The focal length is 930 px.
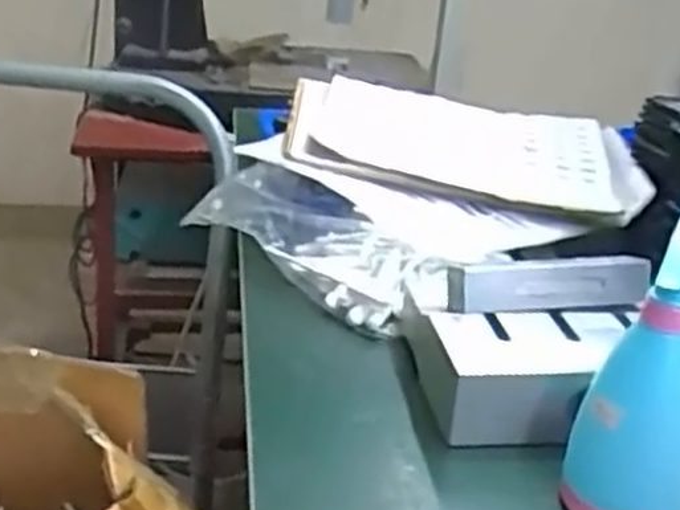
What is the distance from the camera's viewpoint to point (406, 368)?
736 mm

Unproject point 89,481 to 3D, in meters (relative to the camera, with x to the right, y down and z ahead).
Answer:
(-0.236, 0.213, 0.869)

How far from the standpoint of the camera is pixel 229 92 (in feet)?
4.74

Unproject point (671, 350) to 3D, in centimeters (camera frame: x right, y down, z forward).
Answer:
(19.1, 5.5, 53.8)

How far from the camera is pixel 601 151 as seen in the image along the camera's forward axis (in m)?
0.99

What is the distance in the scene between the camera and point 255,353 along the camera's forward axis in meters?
0.75

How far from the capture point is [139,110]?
1.48 meters

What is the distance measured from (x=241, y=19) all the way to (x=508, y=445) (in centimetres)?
117.9

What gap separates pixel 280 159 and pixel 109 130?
724 millimetres

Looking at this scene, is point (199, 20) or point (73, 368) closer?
point (73, 368)

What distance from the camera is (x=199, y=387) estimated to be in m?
1.10

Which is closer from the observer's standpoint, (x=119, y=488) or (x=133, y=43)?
(x=119, y=488)

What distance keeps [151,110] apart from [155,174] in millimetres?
144

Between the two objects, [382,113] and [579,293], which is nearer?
[579,293]

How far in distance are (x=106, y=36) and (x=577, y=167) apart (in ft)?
3.17

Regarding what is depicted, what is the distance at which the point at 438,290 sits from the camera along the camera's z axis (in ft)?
2.77

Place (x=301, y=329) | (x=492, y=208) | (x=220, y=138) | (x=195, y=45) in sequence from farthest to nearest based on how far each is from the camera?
(x=195, y=45)
(x=220, y=138)
(x=492, y=208)
(x=301, y=329)

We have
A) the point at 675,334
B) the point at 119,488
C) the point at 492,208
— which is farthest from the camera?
the point at 492,208

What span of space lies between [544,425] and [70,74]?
0.70 metres

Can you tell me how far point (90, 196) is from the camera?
153.4 centimetres

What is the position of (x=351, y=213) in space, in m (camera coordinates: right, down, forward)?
(0.011, -0.038, 0.853)

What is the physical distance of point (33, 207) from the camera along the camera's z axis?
231.5 centimetres

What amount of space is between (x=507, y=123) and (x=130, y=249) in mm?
797
